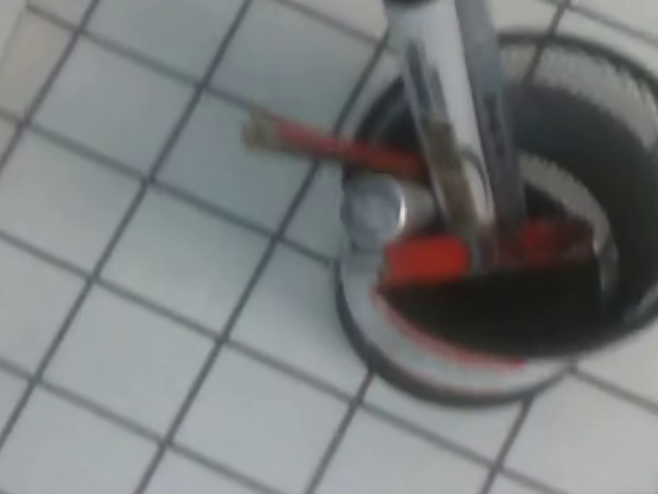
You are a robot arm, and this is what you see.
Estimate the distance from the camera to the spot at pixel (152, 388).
Approximately 416mm.
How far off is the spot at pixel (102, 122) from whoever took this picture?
Maybe 443mm.
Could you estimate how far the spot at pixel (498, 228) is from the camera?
Somewhere near 370mm.
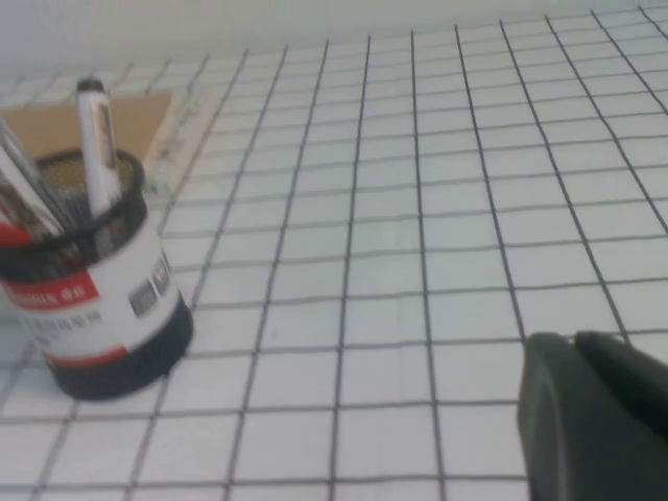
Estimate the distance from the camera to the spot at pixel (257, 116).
Approximately 602mm.
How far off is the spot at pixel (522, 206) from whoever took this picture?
Maybe 422mm.
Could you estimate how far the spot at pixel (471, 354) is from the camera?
Somewhere near 325mm.
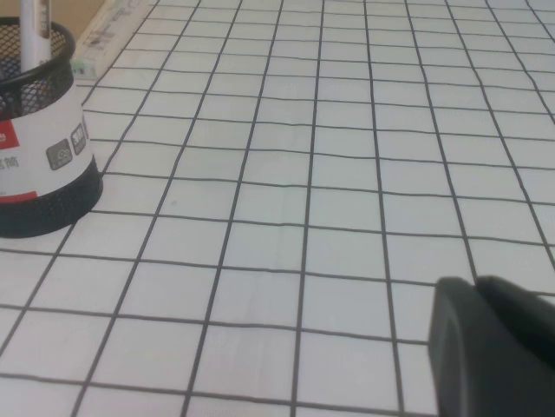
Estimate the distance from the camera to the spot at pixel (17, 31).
Approximately 319mm.
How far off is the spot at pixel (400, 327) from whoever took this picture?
Maybe 270mm.
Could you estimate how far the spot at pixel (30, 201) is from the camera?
Somewhere near 303mm.
